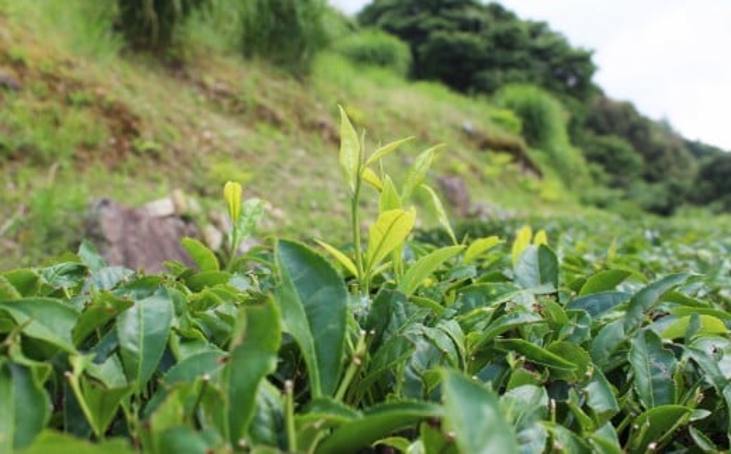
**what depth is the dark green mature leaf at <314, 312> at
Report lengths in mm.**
Around 503 mm.

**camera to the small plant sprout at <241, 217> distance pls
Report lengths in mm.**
The depth is 599 mm.

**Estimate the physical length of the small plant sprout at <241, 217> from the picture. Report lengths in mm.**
Maybe 49 mm.

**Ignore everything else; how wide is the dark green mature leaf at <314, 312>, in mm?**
31 mm

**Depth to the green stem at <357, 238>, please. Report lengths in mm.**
It's 548 mm away.

